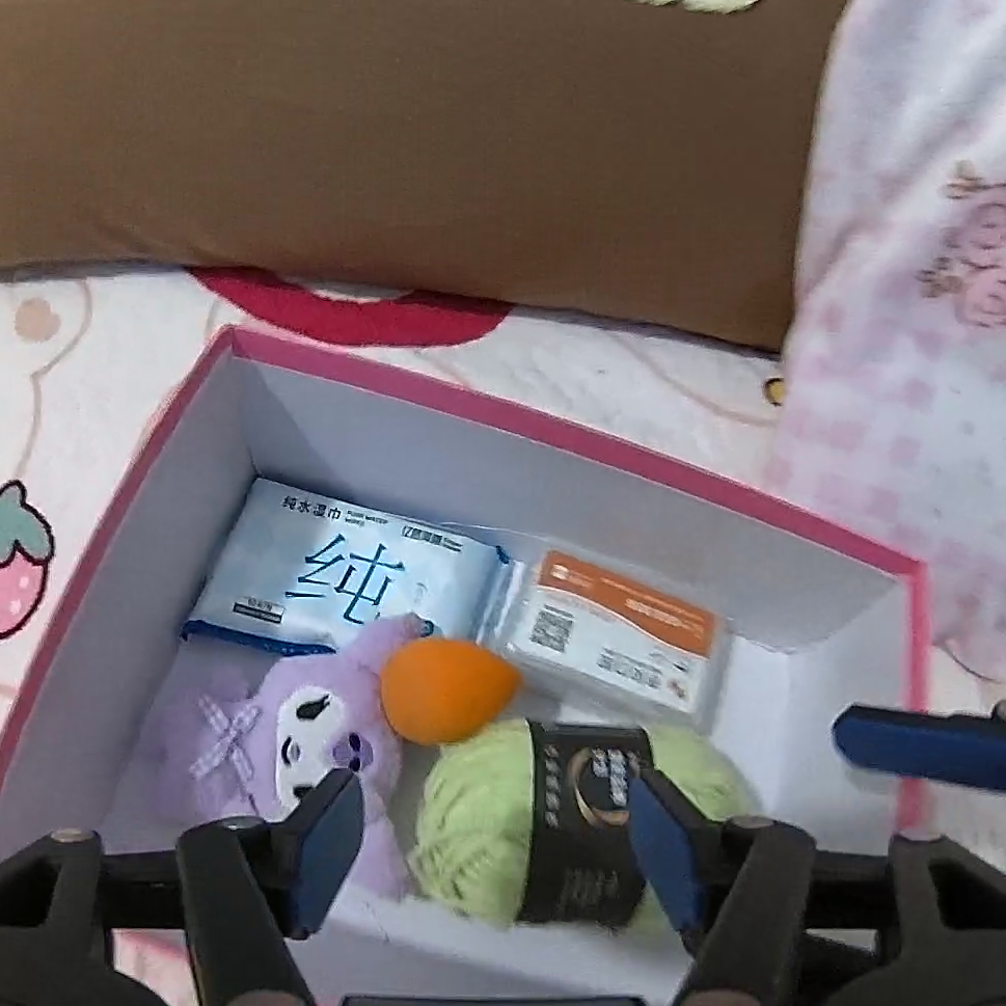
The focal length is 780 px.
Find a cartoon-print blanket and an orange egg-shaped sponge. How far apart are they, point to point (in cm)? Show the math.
Cartoon-print blanket: at (984, 403), depth ~ 29.6 cm
Orange egg-shaped sponge: at (441, 688), depth ~ 27.2 cm
Offset across the image ~ 27.4 cm
Depth offset = 29.6 - 27.2 = 2.4 cm
Distance = sqrt(offset across the image**2 + depth offset**2) = sqrt(27.4**2 + 2.4**2) = 27.5 cm
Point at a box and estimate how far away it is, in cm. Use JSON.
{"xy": [828, 618], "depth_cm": 31.8}
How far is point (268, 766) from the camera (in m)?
0.273
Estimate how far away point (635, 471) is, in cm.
27.5
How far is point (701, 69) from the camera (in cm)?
26.9
